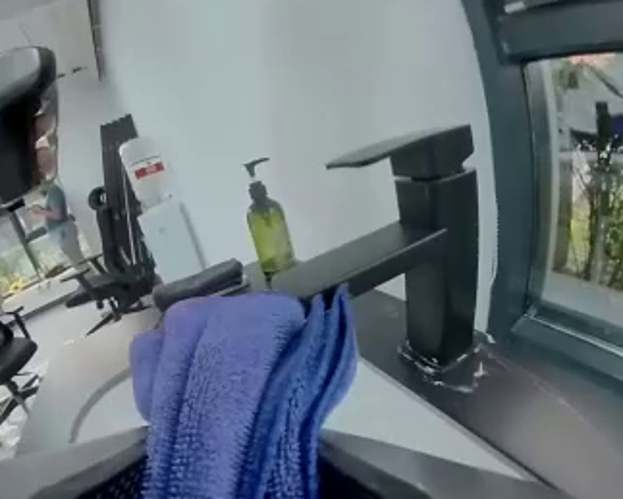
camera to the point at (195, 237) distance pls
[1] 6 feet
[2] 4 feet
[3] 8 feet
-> 1
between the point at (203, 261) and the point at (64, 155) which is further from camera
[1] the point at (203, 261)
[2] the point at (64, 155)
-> 2
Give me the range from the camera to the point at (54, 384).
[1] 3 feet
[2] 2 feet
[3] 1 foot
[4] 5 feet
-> 3
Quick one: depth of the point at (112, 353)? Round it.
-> 1 foot
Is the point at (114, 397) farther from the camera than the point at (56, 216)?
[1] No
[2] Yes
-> 1
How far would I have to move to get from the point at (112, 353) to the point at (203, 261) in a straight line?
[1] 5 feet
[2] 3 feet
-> 1
